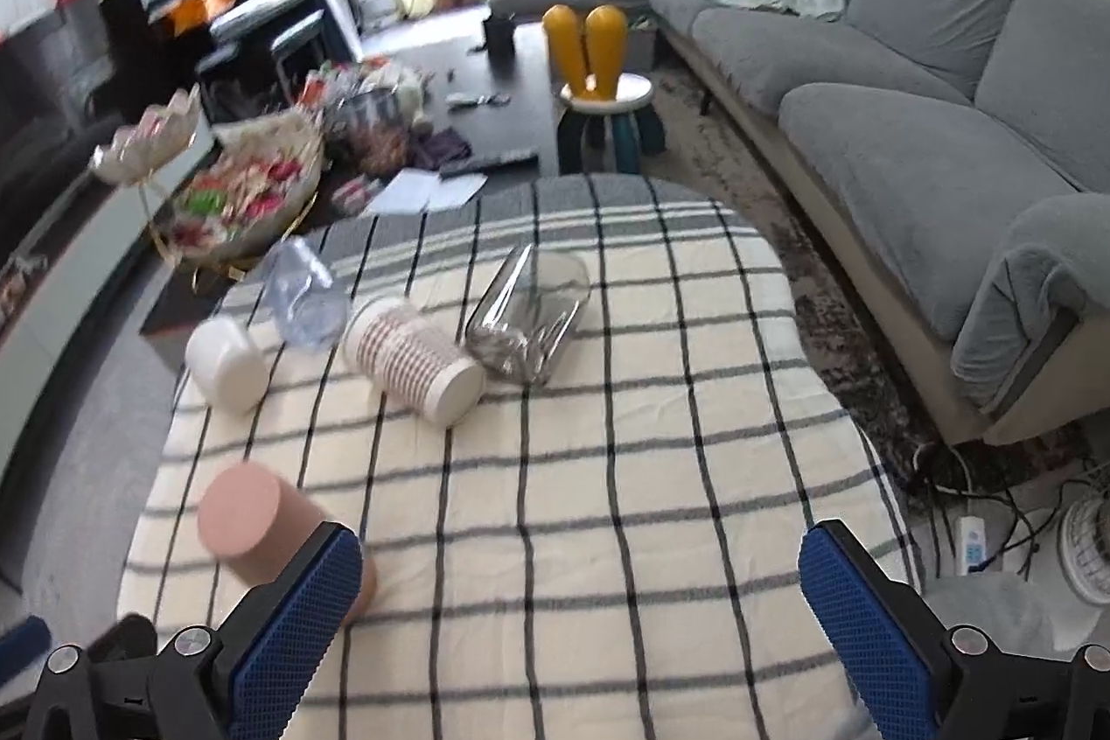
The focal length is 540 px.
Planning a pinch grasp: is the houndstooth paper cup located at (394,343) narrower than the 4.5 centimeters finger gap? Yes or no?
No.
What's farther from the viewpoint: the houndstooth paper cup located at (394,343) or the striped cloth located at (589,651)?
The houndstooth paper cup.
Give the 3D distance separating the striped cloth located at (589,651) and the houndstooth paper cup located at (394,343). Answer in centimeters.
23.6 centimeters.
